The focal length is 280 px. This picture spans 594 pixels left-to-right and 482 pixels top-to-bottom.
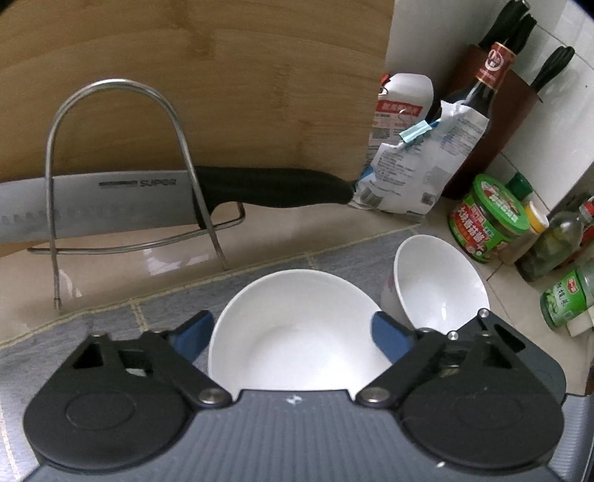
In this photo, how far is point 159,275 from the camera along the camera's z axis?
0.194 m

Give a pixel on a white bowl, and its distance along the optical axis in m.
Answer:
(297, 334), 0.174 m

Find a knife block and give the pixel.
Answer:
(516,82)

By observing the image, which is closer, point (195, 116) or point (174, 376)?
point (174, 376)

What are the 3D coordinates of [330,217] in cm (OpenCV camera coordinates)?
(3.7, -3.3, 28.1)

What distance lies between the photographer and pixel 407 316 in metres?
0.172

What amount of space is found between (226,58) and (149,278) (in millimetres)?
162

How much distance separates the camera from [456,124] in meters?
0.229

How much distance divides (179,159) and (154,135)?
0.021m

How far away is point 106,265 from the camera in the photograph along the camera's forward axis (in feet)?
0.602

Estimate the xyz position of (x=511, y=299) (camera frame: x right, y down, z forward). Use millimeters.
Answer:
(309, 71, 302)

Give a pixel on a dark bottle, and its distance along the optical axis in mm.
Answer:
(479, 89), 222 mm

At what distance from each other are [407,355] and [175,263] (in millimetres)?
181

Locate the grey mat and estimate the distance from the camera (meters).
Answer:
(111, 319), 0.163 meters

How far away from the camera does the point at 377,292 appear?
0.242 metres

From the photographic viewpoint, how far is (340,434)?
4.7 centimetres

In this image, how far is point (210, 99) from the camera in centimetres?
14.0

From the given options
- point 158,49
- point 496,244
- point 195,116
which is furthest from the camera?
point 496,244

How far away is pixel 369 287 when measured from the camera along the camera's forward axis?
9.56 inches

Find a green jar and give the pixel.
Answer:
(486,219)

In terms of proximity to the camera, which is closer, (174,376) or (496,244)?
(174,376)

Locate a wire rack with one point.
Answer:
(119, 178)
